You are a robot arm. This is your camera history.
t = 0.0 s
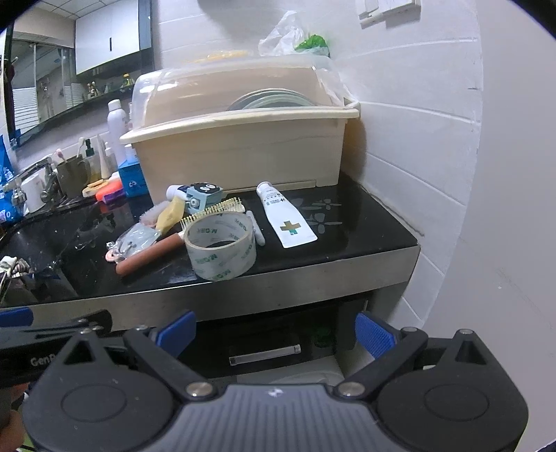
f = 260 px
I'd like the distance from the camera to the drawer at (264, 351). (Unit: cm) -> 49
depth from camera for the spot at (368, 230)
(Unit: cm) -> 37
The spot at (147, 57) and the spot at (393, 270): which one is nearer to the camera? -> spot at (393, 270)
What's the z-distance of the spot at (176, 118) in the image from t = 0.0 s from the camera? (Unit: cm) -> 39
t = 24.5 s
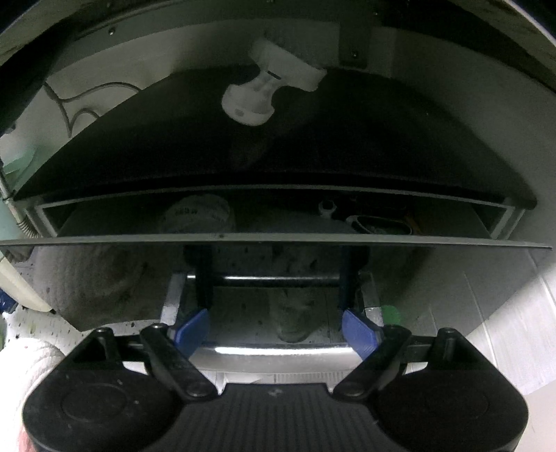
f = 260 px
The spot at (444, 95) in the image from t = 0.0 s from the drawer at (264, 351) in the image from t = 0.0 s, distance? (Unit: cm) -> 53
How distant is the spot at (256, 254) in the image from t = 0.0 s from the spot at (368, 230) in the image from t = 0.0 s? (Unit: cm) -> 17
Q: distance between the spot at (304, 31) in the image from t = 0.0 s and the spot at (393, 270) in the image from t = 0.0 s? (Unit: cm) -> 67
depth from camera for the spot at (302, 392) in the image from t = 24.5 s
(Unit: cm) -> 5
